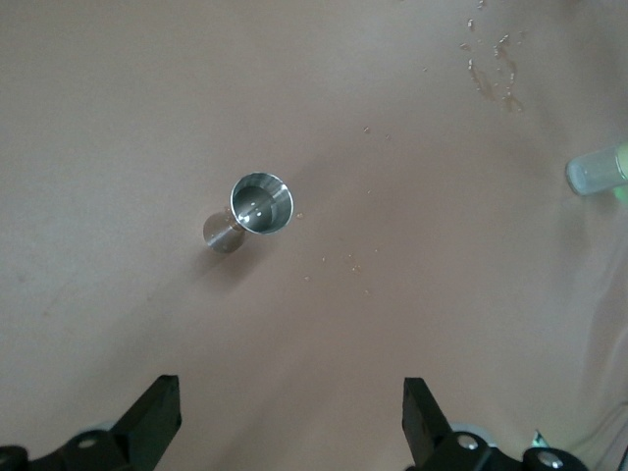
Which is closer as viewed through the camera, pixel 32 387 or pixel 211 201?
pixel 32 387

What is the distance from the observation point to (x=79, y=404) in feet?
0.977

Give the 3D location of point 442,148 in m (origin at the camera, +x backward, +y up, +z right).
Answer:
(-0.548, 0.132, 0.180)

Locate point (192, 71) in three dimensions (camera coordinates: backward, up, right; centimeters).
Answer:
(-38.9, 17.4, -12.8)

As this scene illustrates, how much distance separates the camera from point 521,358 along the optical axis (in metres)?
0.553

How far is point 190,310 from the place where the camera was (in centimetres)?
34.9

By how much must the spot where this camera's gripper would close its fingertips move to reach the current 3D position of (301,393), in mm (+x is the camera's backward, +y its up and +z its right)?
(-221, -94, -6)

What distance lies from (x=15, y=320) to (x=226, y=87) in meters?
0.285

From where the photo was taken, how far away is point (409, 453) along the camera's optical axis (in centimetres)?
43.4

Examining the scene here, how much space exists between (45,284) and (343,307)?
279 millimetres

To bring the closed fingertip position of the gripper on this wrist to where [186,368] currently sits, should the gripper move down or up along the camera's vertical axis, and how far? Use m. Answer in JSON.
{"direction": "down", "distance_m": 0.053}

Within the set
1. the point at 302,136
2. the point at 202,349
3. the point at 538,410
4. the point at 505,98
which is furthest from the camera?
the point at 505,98

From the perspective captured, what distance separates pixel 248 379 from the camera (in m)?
0.363

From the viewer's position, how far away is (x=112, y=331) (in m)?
0.316

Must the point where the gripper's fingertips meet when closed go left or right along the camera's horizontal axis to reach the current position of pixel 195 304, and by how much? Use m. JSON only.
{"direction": "left", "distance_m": 0.103}

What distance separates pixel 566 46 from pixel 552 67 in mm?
91

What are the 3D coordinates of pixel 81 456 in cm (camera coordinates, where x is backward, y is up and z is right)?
(-9.7, -5.6, -6.1)

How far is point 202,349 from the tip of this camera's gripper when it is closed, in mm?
210

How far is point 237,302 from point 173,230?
92 millimetres

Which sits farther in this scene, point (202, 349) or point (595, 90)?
point (595, 90)

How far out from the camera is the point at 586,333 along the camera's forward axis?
25.22 inches

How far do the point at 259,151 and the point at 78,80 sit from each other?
0.174 m

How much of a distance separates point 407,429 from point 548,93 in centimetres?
78.4

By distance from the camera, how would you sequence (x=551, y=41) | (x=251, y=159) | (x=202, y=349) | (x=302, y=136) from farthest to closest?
(x=551, y=41) > (x=302, y=136) > (x=251, y=159) > (x=202, y=349)

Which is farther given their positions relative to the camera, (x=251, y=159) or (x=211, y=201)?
(x=251, y=159)

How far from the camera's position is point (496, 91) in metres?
0.636

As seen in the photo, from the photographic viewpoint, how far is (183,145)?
372 millimetres
